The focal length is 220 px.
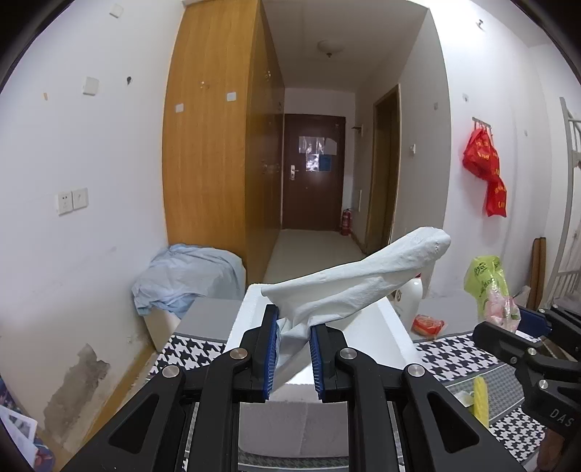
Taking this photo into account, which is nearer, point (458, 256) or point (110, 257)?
point (110, 257)

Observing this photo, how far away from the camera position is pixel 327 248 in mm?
3126

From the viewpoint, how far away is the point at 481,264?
0.129m

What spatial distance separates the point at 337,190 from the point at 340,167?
40.4cm

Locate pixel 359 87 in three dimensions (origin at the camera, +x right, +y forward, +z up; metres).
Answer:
(1.095, 2.804, 2.696)

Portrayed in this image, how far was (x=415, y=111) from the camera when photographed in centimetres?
137.0

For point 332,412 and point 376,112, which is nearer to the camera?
point 332,412

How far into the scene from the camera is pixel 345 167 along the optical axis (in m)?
3.560

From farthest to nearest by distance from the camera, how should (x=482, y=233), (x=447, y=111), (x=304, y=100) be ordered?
(x=304, y=100)
(x=482, y=233)
(x=447, y=111)

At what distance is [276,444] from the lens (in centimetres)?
16.7

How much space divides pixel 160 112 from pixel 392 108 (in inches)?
88.74

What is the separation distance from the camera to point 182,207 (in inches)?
52.90

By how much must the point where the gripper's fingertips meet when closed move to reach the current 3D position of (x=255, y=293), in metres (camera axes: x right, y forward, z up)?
(-0.046, 0.144, -0.016)

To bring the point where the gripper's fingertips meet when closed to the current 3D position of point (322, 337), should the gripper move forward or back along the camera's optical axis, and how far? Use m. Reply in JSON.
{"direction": "back", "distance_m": 0.041}

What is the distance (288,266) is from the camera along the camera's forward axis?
99.68 inches

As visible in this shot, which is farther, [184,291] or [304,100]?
[304,100]

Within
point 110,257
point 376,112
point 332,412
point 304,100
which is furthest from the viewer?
point 304,100

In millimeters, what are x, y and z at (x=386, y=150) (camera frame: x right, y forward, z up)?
(1168, 2380, 1260)

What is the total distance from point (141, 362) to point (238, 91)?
5.757ft

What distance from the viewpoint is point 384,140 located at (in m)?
2.339

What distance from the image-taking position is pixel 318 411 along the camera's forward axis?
0.443 ft

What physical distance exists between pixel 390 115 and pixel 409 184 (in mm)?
1180

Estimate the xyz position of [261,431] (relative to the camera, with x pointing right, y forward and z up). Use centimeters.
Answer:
(-2.8, 15.3, -16.2)

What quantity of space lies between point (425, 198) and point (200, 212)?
62.59 inches

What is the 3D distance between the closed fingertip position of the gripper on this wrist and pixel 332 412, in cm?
9.1

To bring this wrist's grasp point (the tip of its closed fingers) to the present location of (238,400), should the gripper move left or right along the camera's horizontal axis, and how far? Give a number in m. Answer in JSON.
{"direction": "left", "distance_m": 0.019}

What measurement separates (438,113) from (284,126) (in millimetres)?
2809
